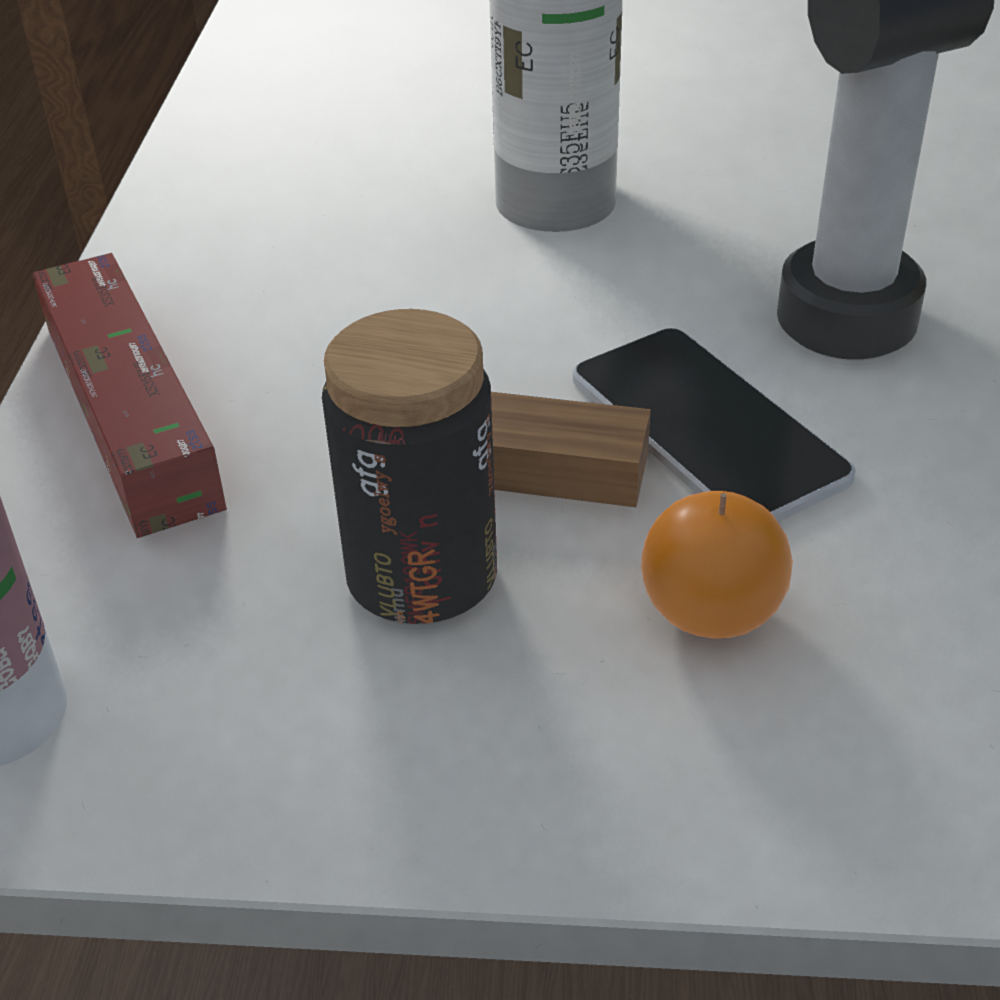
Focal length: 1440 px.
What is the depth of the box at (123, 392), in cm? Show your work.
Real size ≈ 4.8 cm
Opposite edges: (83, 410), (174, 372)
Size in the image = sqrt((174 - 83)^2 + (410 - 372)^2) = 99 px
Distance = focal length * real size / size in the image = 1440 * 4.8 / 99 = 69.8 cm
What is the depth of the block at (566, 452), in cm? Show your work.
Real size ≈ 4.8 cm
Opposite edges: (561, 497), (572, 401)
Size in the image = sqrt((572 - 561)^2 + (497 - 401)^2) = 97 px
Distance = focal length * real size / size in the image = 1440 * 4.8 / 97 = 71.3 cm
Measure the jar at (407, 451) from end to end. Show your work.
Real size ≈ 13.6 cm
Opposite edges: (403, 309), (414, 623)
Size in the image = sqrt((414 - 403)^2 + (623 - 309)^2) = 314 px
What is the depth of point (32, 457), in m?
0.728
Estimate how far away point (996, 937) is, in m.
0.513
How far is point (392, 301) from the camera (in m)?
0.826
